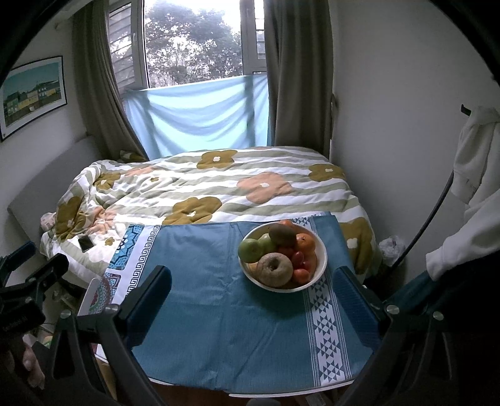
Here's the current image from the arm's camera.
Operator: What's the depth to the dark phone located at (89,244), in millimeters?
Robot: about 733 mm
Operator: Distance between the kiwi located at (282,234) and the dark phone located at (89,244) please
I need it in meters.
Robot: about 0.98 m
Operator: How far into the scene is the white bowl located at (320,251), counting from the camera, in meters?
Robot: about 0.42 m
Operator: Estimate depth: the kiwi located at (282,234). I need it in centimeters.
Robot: about 40 cm
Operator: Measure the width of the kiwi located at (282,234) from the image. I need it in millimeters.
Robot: about 58 mm
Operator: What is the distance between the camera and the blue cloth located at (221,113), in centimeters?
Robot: about 147 cm
